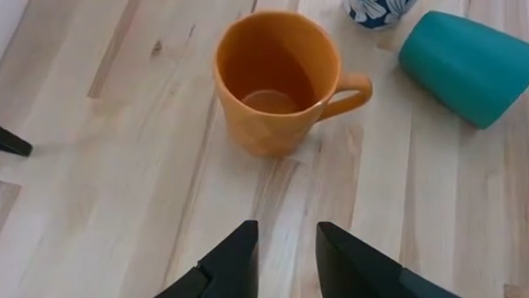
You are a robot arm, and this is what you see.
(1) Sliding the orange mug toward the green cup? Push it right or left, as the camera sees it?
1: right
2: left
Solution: 1
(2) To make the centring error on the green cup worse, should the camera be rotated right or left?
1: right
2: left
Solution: 2
